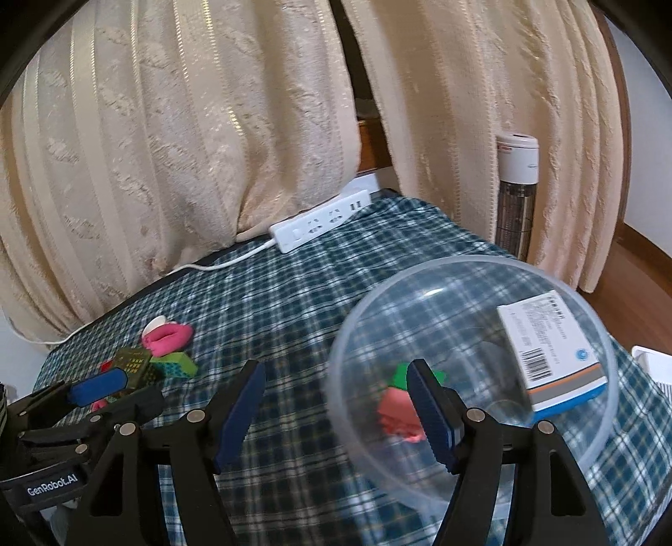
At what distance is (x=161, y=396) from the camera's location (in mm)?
122

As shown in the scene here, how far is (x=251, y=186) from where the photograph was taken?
1.428 ft

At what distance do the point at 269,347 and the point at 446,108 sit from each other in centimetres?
48.0

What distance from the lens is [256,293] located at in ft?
1.124

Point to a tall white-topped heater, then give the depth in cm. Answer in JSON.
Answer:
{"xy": [517, 188], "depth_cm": 41.6}

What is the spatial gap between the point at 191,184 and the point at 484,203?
0.528 m

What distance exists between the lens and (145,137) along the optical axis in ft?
0.869

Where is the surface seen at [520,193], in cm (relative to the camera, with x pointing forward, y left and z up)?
(42.4, -39.2, 22.0)

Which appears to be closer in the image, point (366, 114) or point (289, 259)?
point (289, 259)

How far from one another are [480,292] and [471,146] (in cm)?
31.1

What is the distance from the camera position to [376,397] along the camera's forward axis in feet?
0.614

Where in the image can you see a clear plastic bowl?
(462, 269)

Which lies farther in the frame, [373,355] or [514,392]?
[373,355]

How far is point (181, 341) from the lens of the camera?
10.05 inches

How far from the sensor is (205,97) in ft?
0.944

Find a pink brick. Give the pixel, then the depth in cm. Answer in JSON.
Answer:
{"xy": [398, 416], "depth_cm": 14.1}

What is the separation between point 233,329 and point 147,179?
0.360m

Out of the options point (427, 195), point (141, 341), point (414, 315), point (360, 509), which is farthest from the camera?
point (427, 195)

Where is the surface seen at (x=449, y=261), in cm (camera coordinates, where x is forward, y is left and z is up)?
(23.8, -11.0, 3.4)

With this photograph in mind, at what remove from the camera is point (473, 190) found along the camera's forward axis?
0.424 meters
